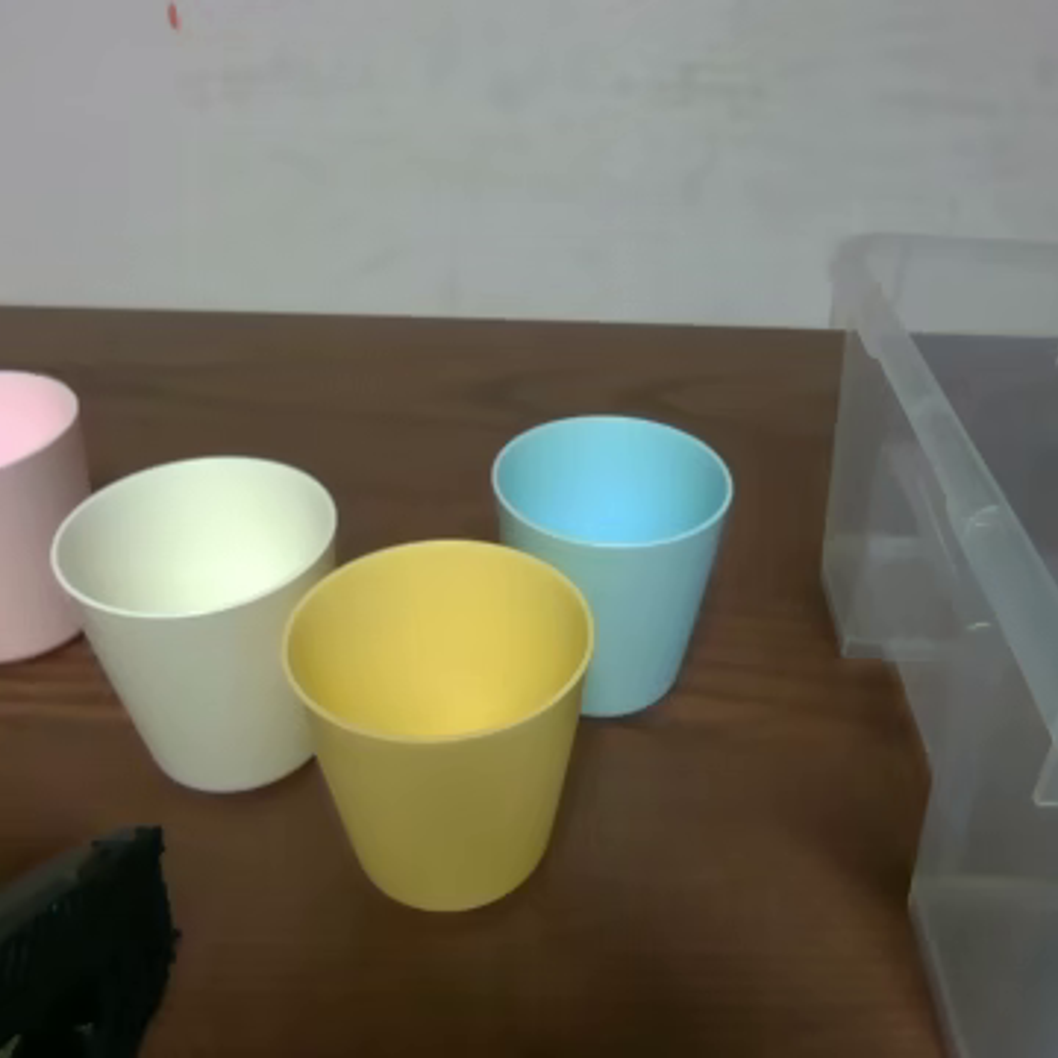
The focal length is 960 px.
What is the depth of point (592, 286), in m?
0.592
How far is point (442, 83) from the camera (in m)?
0.523
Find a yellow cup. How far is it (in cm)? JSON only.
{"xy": [439, 636], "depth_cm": 27.9}
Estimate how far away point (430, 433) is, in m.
0.486
